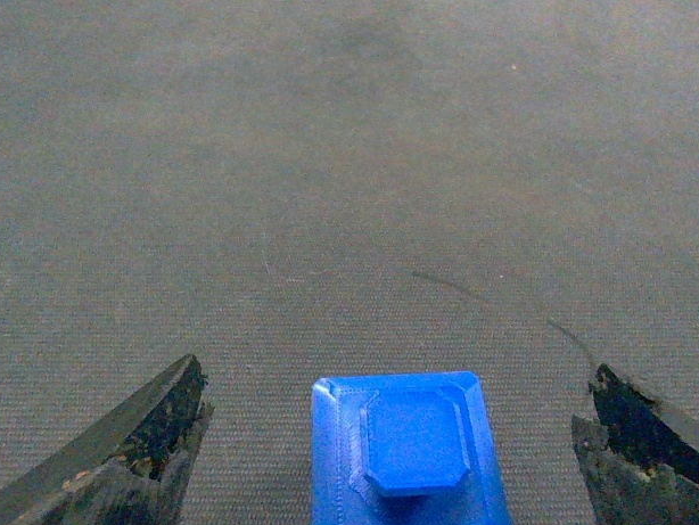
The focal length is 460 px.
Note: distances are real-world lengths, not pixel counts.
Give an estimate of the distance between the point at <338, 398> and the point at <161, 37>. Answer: Approx. 452 millimetres.
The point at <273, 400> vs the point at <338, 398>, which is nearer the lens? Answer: The point at <338, 398>.
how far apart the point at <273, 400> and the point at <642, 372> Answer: Approx. 168 millimetres.
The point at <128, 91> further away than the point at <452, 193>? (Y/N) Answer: Y.
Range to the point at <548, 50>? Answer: Approx. 437 millimetres.
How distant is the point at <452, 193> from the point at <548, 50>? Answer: Approx. 250 millimetres.
